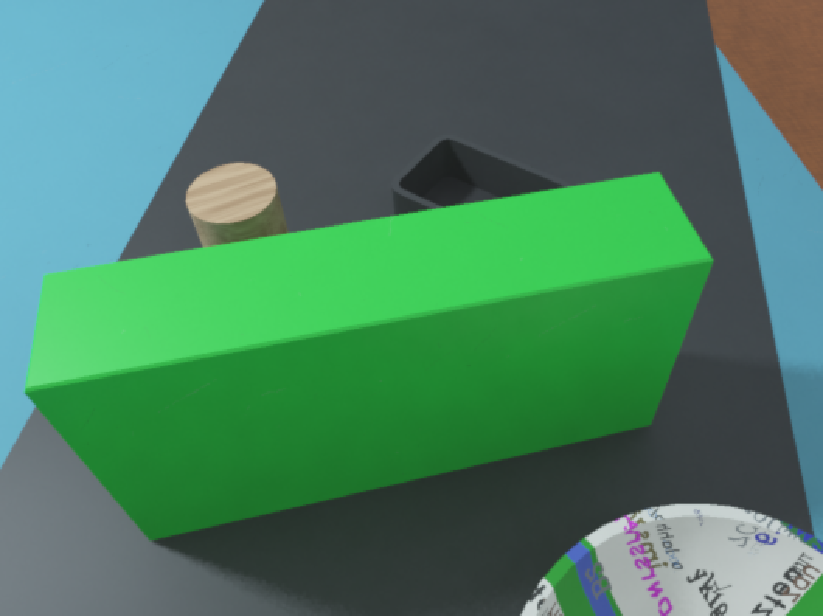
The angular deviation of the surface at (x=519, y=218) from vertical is 90 deg.
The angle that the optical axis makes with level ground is 52 deg.
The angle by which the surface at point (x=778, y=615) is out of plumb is 38 deg.
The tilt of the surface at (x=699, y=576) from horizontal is 52 deg.
